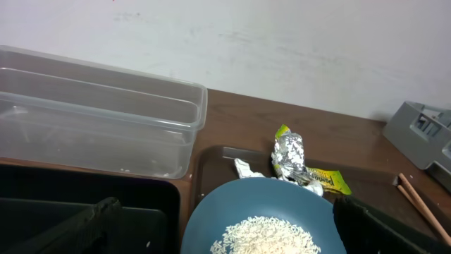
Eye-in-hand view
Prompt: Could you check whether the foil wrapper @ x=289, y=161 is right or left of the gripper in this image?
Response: right

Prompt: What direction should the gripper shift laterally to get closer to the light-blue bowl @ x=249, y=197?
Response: right

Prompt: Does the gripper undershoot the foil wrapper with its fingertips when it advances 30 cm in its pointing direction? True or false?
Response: false

